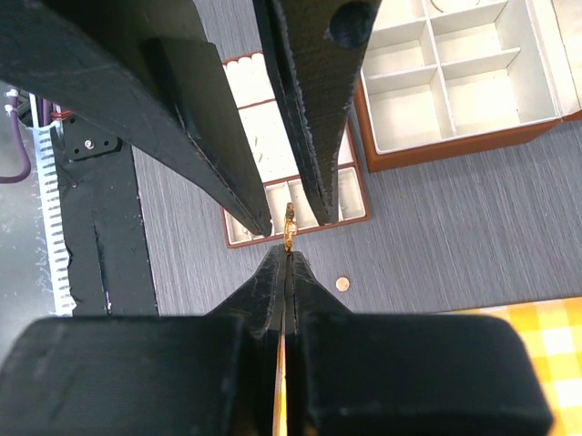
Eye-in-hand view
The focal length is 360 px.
What depth would a depth sensor at the camera report for the point at [330, 215] (mm)? Roughly is fine. Tell me briefly.
Around 116 millimeters.

The point at [183, 114] is how far from the camera (mm)? Roughly is fine. Tell me briefly.
Close to 72 millimeters.

Does the point at [524, 296] sit beyond the 650 millimeters mark from the camera? Yes or no?
No.

Estimate the camera's range to the point at [308, 171]. Report lengths in mm. Roughly is fine. Tell me briefly.
Close to 95 millimeters.

Judging from the image, how far is the point at [308, 171] from the point at [524, 296] (mm)? Roughly is fine. Tell me briefly.
Around 366 millimeters, point to point.

Judging by depth only, is the point at [86, 243] nearer to the viewer than the point at [190, 94]? Yes or no?
No.

How far does the camera sit from the point at [21, 232] (mm)? Roughly is fine. Answer in a sentence.
Its depth is about 442 millimeters.

